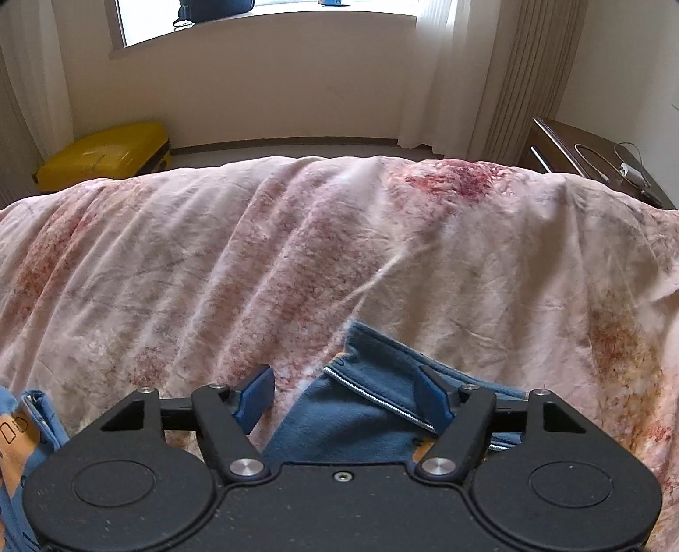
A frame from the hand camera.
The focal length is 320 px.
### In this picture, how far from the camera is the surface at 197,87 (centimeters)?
It's 115.7 centimeters away.

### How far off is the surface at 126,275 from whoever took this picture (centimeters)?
I'd say 19.9 centimeters.

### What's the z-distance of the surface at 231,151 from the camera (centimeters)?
138.8 centimeters from the camera.

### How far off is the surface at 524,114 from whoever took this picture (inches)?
I'd say 42.3 inches.

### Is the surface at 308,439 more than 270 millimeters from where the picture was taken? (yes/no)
no

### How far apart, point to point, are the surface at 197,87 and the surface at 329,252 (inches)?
About 54.7 inches.

